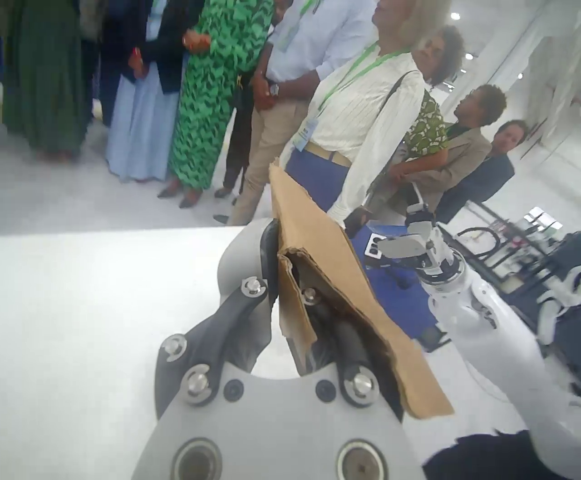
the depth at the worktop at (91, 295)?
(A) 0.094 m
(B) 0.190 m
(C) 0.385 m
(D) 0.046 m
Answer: (C)
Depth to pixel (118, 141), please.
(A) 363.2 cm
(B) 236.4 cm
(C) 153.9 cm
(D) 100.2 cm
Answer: (C)
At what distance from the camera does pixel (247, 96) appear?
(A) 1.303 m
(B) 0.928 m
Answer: (A)
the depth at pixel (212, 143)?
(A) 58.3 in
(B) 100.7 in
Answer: (A)
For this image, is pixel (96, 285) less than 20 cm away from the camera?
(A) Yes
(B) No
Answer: (B)
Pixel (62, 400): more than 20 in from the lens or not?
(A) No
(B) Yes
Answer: (A)
